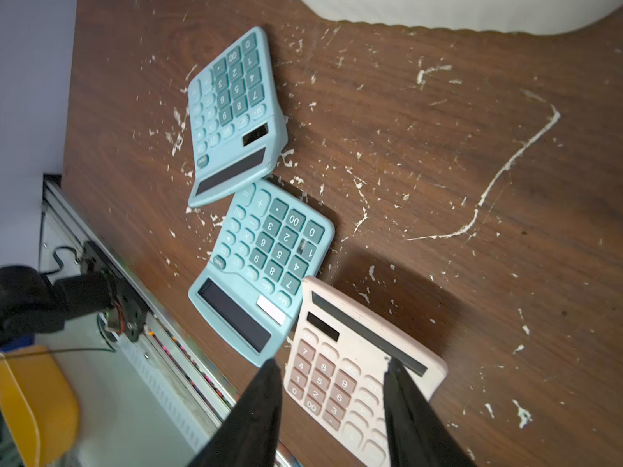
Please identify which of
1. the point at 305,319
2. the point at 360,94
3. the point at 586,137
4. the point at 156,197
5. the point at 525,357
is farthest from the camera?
the point at 156,197

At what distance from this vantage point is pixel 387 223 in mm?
213

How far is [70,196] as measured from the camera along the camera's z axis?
530 millimetres

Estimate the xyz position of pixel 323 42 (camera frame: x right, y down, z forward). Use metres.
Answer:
(0.011, -0.156, 0.225)

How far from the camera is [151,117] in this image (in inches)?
14.57

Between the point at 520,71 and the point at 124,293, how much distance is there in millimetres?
539

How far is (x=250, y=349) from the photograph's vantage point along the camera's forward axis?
0.829ft

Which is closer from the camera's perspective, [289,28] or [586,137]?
[586,137]

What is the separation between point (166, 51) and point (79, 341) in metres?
0.551

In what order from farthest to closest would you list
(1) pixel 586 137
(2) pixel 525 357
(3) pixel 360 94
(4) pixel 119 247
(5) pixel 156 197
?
(4) pixel 119 247
(5) pixel 156 197
(3) pixel 360 94
(2) pixel 525 357
(1) pixel 586 137

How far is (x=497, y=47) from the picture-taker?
6.31 inches

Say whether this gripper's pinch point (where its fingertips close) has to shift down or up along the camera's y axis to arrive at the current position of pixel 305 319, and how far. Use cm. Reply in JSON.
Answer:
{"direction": "down", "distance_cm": 2.3}

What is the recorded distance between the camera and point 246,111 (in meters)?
0.252

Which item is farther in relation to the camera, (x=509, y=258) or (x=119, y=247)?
(x=119, y=247)

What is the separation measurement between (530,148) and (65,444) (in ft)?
2.946

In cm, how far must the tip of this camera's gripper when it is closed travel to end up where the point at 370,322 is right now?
9.5

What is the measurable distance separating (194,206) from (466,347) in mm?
268

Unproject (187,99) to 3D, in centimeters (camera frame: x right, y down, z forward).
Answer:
(-15.0, -15.3, 32.8)

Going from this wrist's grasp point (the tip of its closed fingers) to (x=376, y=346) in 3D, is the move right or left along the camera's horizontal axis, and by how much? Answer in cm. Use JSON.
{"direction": "right", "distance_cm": 4.0}

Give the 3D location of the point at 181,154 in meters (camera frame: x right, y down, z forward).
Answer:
(-0.164, -0.094, 0.344)

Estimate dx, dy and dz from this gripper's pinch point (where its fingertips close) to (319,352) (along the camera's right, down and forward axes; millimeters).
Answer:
(1, 49, 137)

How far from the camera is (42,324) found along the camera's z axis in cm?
36.9

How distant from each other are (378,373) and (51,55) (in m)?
0.698

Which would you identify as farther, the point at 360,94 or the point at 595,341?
the point at 360,94

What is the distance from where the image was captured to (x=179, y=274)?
1.224 feet

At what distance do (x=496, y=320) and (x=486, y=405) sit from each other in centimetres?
6.2

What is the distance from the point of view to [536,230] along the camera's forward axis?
16.1 cm
